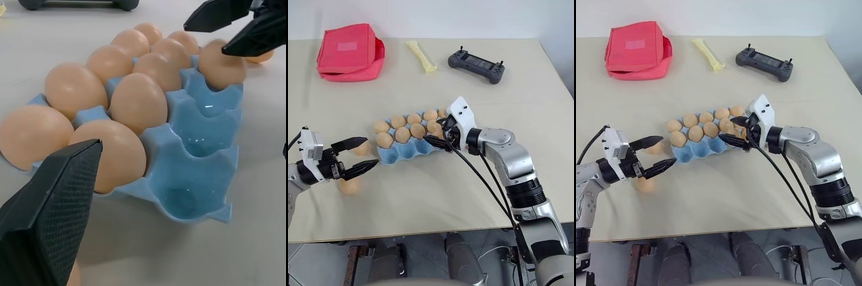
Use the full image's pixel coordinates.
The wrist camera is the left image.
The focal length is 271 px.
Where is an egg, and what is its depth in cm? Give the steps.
Location: (222, 64)
Endpoints: (207, 44), (235, 83)
Apparent size = sqrt((235 - 207)^2 + (83 - 44)^2) = 48 px
Physical size: about 4.7 cm
Depth = focal length * physical size / apparent size = 271 * 4.7 / 48 = 26.5 cm
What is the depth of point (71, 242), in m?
0.07
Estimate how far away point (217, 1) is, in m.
0.26
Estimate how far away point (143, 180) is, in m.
0.14
